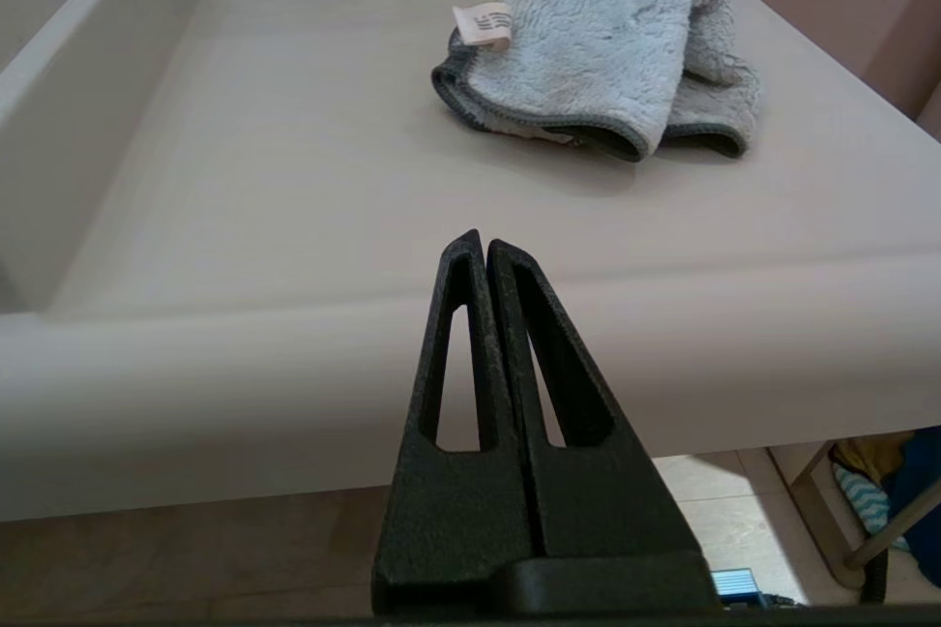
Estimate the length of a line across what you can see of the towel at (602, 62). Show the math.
True span ≈ 14.3 cm
Opposite edges: (435, 70), (734, 56)
Span in the image = √((734 − 435)² + (70 − 56)²) = 299 px
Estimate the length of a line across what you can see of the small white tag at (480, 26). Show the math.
True span ≈ 2.3 cm
Opposite edges: (457, 26), (511, 26)
Span in the image = 511 − 457 = 54 px
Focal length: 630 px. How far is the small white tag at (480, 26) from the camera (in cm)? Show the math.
Distance from the camera = focal length × true span ÷ span in the image = 630 × 2.3 ÷ 54 = 26.8 cm
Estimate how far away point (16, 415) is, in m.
0.195
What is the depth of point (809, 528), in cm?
98.0
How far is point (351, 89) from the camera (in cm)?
32.4
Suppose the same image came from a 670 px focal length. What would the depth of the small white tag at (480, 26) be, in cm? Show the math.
Distance from the camera = focal length × true span ÷ span in the image = 670 × 2.3 ÷ 54 = 28.5 cm
